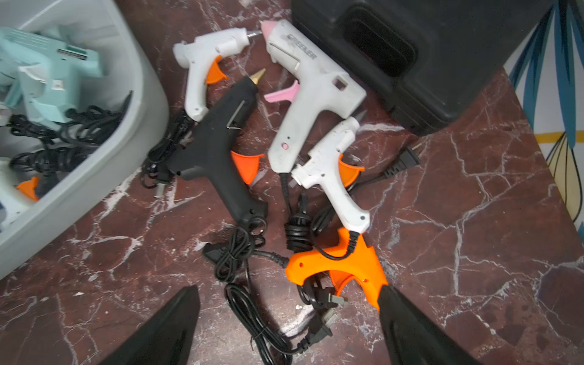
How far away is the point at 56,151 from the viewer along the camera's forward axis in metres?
0.272

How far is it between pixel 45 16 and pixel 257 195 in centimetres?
40.1

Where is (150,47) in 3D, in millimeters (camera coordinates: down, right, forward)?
(-184, -205, 307)

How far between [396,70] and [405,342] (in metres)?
0.257

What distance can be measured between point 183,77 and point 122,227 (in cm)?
21.7

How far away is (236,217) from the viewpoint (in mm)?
245

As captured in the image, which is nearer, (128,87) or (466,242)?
(466,242)

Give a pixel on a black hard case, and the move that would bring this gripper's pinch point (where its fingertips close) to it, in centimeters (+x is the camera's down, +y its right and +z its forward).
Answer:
(411, 47), offset (-18.5, 13.6, 12.9)

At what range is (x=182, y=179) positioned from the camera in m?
0.287

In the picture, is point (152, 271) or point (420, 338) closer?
point (420, 338)

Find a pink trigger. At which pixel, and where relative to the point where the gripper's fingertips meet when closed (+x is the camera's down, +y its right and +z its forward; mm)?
(285, 94), offset (-154, -3, 172)

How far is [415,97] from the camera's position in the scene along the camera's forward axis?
219 mm

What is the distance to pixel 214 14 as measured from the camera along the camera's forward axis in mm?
306

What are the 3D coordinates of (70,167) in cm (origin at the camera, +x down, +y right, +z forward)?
(-1.5, -29.2, 27.6)

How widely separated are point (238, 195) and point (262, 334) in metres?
0.159

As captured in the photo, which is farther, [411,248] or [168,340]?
[411,248]

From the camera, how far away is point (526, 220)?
25.6 centimetres

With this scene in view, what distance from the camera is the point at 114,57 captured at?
300 mm

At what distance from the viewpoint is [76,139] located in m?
0.221
